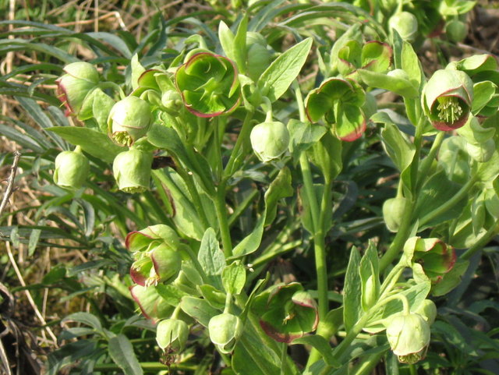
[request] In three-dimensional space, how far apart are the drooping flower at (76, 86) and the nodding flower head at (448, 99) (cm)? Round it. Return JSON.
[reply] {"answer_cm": 15}
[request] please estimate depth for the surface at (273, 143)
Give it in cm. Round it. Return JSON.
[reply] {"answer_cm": 36}
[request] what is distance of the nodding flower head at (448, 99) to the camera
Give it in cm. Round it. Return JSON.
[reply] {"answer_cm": 35}
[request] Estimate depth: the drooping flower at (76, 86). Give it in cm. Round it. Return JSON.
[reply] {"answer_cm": 39}
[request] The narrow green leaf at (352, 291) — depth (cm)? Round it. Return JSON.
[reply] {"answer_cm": 38}
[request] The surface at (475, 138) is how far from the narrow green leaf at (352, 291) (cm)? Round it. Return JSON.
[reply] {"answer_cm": 8}
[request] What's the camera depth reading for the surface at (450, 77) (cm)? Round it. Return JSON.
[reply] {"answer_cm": 34}
